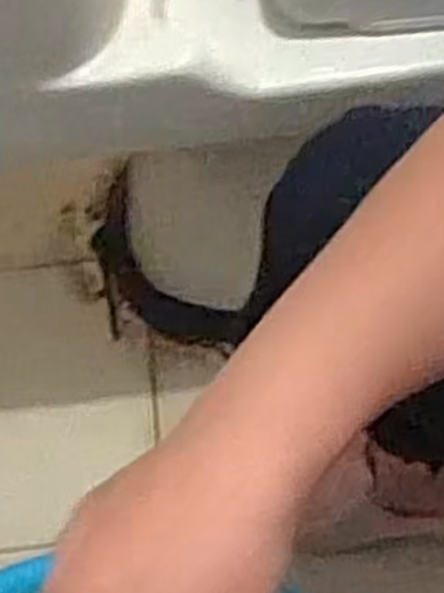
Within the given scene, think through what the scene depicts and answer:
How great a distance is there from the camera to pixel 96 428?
35.97 inches

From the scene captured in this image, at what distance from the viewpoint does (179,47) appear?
1.911 ft

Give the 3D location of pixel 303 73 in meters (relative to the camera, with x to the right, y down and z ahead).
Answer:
(0.050, -0.138, 0.603)

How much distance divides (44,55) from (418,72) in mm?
228

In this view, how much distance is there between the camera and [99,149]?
25.18 inches

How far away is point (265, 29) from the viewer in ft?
2.019

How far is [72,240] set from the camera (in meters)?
1.030

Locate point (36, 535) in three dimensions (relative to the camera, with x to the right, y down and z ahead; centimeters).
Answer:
(-17.1, 22.0, 88.0)

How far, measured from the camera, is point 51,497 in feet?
2.914

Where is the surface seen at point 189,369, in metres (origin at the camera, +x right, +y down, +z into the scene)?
(-0.033, 0.072, 0.952)

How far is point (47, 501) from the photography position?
0.887 m

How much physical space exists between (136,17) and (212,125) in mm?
82

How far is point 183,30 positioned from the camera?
1.952 feet

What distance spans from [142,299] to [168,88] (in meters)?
0.426

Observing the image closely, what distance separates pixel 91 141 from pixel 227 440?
0.363 metres

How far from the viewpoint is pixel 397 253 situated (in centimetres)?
35.6
